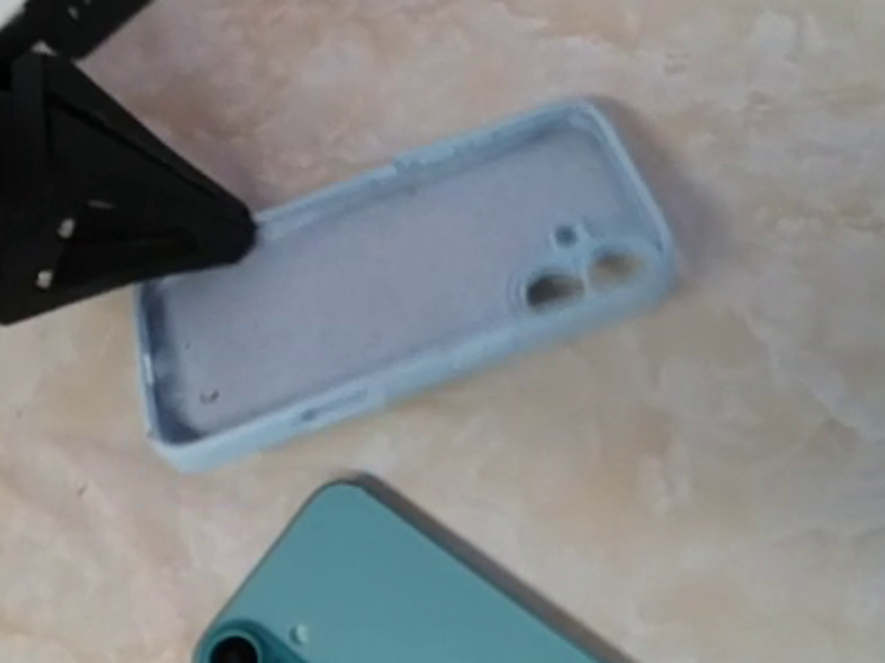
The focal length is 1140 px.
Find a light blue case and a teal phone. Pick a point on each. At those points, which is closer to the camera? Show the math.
Light blue case: at (516, 236), depth ≈ 32.3 cm
Teal phone: at (370, 657), depth ≈ 28.4 cm
Depths: 28.4 < 32.3
Closer: teal phone
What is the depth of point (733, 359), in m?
0.291
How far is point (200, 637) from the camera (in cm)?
30.8
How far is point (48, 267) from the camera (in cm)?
29.7
